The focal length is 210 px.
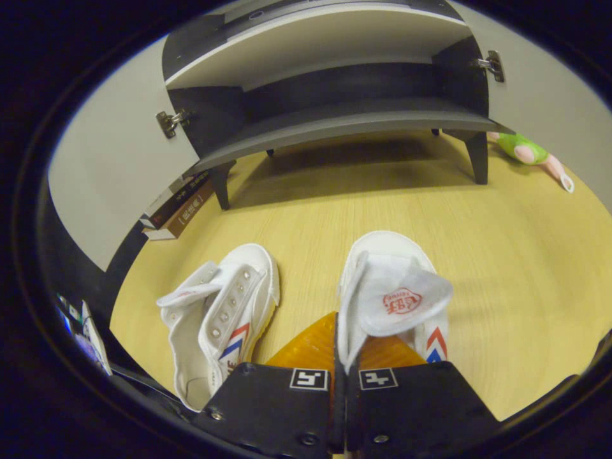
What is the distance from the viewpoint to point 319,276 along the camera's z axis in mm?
216

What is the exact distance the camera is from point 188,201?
0.431m

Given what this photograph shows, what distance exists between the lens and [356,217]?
0.265m

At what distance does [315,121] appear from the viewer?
0.262 metres

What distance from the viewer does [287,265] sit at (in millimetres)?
242

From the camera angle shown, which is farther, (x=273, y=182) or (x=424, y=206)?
(x=273, y=182)

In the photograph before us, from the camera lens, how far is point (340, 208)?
0.287 meters

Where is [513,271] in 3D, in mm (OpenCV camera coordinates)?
(215, 51, 126)

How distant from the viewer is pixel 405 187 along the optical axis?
278mm

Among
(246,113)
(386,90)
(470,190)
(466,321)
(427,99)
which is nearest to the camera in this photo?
(466,321)

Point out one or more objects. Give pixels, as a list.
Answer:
- green toy [525, 150]

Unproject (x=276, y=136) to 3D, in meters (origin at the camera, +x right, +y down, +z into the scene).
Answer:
(-0.044, -0.141, 0.250)

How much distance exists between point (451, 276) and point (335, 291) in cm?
12.0

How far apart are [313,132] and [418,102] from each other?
217 millimetres

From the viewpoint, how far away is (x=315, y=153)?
0.461 m

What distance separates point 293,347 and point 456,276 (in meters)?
0.168

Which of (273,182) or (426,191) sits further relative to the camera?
(273,182)

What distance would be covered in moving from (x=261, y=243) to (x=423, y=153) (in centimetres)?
36.1
